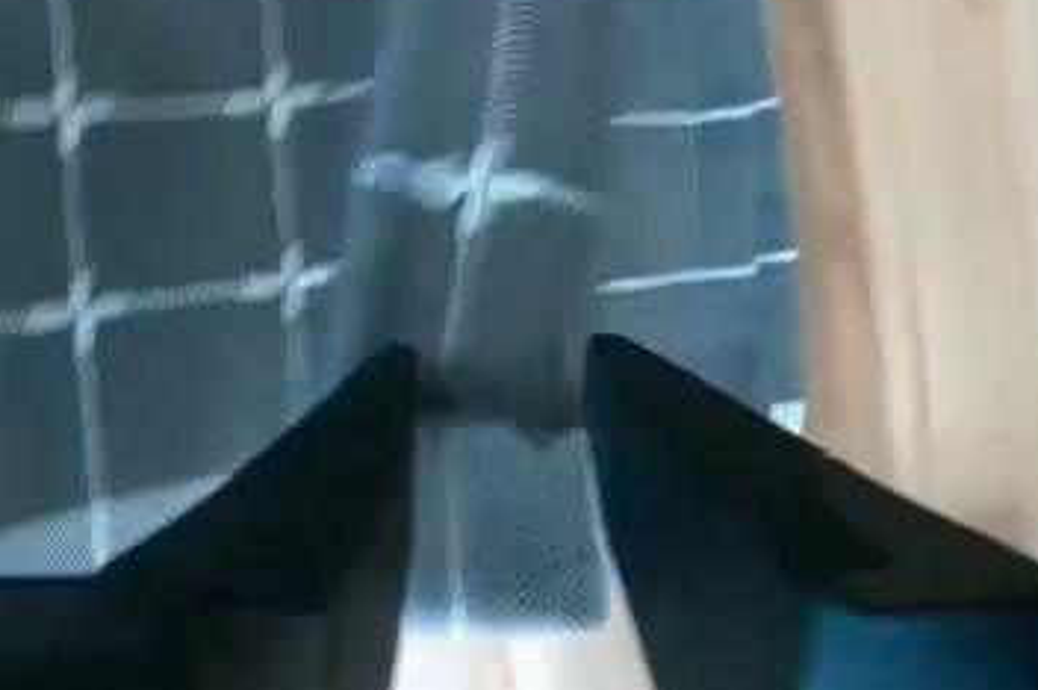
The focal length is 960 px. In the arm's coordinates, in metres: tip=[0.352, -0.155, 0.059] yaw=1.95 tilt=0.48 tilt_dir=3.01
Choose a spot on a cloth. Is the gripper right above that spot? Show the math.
Cloth: pixel (228, 16)
Where the gripper would land: (399, 341)
Error right in the picture ≈ -0.032 m
Error up in the picture ≈ 0.052 m
Picture right, in the arm's axes = (cos(yaw), sin(yaw)) = (cos(1.95), sin(1.95)) = (-0.370, 0.929)
Picture up, in the arm's axes = (-sin(yaw), cos(yaw)) = (-0.929, -0.370)
Move = error right × picture right + error up × picture up = -0.032 × (-0.370, 0.929) + 0.052 × (-0.929, -0.370) = (-0.036, -0.049) m
Goal = tip + move = (0.352, -0.155) + (-0.036, -0.049) = (0.316, -0.204) m
Distance to move = √((-0.036)² + (-0.049)²) = 0.061 m
Lined up (within 0.02 m)? 0.061 ≥ 0.02, so no
